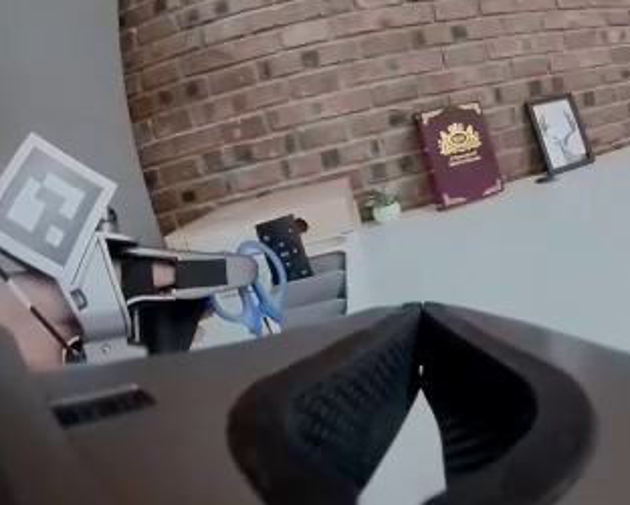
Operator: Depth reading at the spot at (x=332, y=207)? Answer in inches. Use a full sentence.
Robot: The range from the camera to the spot at (x=332, y=207) is 19.6 inches.
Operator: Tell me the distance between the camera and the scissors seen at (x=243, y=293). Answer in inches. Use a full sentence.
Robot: Measured from the camera, the scissors seen at (x=243, y=293) are 11.3 inches away.
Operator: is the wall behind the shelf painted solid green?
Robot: No, the wall is brick.
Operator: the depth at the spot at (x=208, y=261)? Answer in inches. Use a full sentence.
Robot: By my estimate, the spot at (x=208, y=261) is 9.5 inches from the camera.
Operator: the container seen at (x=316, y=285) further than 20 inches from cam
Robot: no
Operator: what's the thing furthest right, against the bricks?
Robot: A framed deer picture
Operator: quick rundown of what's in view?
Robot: Gripper jaws, a square black-and-white marker, blue scissors, a tray organizer, a small potted plant, a maroon book-like item, a framed deer picture and a brick wall.
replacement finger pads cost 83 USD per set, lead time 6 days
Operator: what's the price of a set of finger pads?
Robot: 83 USD
